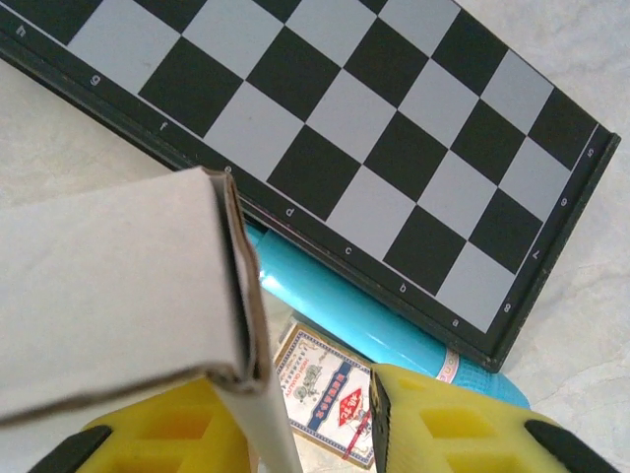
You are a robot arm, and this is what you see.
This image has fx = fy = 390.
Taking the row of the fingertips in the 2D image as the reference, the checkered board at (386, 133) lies above it.
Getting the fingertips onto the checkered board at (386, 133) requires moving 4 centimeters right, 3 centimeters up and 16 centimeters forward.
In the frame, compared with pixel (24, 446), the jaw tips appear higher.
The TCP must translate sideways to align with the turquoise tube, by 1 centimeter left.
